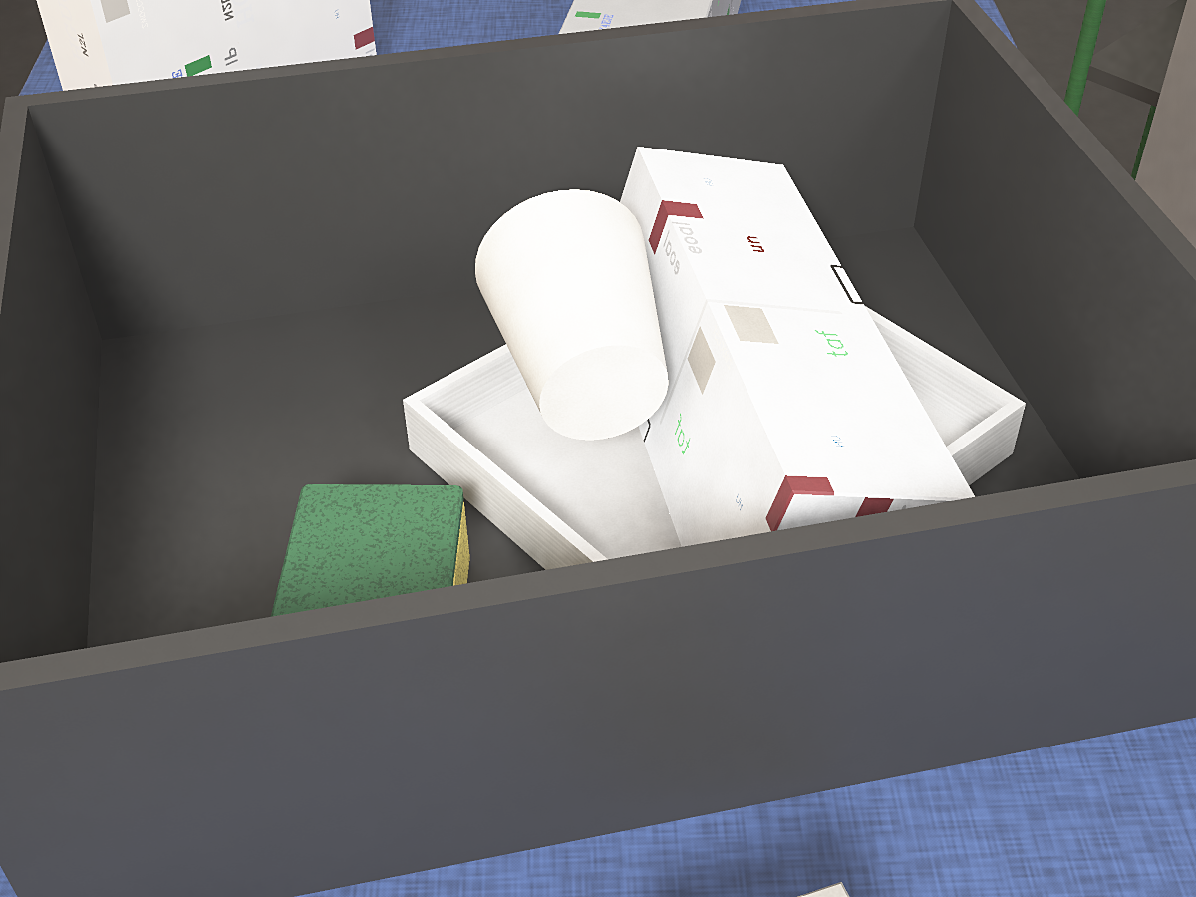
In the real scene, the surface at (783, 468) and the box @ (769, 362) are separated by 2.2 inches, point to point.
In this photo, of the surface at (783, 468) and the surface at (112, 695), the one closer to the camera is the surface at (112, 695).
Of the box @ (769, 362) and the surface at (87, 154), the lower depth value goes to the box @ (769, 362).
